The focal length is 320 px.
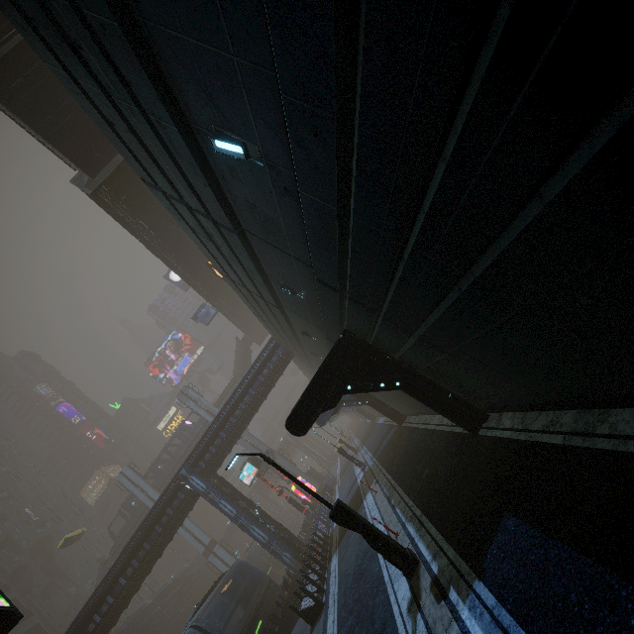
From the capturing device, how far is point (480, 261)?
3945mm

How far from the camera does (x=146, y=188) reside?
22.4 m

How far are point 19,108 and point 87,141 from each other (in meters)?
2.97

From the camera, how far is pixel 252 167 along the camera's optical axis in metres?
5.47

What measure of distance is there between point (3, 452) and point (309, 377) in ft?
278

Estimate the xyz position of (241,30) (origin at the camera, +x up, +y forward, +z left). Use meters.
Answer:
(2.94, 3.25, 0.78)

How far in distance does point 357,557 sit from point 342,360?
9.71 m

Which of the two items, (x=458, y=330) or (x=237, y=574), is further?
(x=237, y=574)

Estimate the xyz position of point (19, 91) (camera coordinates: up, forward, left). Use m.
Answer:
(11.59, 16.30, 15.30)

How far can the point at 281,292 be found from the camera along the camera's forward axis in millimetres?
12125

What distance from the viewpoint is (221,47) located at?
359cm

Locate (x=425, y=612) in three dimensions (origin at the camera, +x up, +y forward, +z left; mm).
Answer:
(-6256, 6707, -2295)

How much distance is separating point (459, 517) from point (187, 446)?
49.8 m

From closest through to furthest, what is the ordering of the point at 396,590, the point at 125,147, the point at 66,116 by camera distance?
the point at 125,147 < the point at 396,590 < the point at 66,116

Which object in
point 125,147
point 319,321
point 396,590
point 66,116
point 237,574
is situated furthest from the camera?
point 237,574

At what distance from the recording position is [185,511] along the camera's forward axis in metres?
25.2

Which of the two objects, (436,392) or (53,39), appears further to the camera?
(436,392)

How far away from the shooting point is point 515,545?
213 inches

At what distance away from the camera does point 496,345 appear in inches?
231

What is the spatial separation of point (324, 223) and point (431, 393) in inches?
268

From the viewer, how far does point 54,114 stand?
17391 millimetres

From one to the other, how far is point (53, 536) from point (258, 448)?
56187 millimetres

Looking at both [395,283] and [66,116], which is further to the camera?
[66,116]
